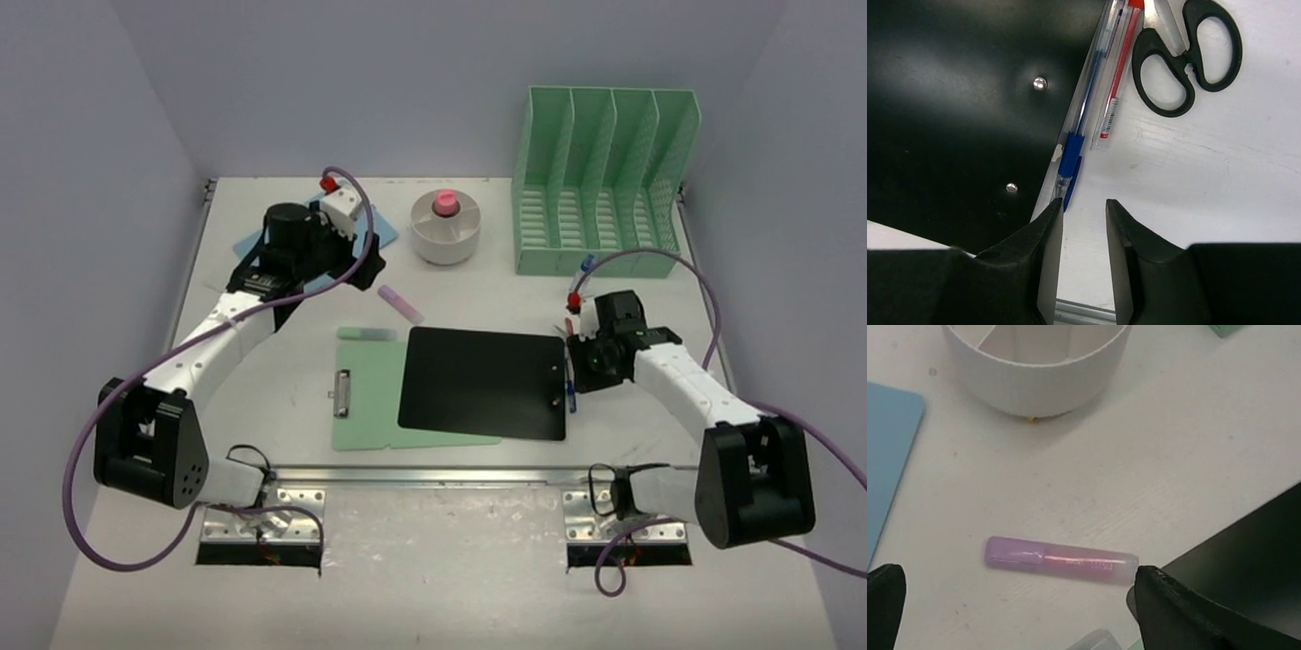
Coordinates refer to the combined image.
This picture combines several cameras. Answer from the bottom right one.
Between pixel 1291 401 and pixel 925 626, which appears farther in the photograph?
pixel 1291 401

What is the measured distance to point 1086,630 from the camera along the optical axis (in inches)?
13.24

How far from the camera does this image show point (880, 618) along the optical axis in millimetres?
120

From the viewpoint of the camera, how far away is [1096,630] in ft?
1.103

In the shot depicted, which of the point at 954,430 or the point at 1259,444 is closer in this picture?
the point at 954,430

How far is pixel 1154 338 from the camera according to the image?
0.435 metres

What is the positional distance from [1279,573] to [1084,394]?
8.17 inches

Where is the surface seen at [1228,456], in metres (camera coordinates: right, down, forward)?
(0.121, -0.026, 0.401)

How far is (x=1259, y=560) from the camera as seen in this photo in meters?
0.367

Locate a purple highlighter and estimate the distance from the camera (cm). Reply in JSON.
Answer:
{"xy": [1061, 560], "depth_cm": 34.6}

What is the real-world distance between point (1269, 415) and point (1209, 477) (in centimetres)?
8.3

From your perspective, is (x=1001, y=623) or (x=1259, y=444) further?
(x=1259, y=444)

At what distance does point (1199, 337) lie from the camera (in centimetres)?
44.0

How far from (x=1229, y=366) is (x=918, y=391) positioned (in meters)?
0.280

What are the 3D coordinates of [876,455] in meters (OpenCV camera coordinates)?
(-0.171, -0.027, 0.360)

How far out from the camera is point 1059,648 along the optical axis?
1.081ft

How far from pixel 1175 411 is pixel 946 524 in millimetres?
219

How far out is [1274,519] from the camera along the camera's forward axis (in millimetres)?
381
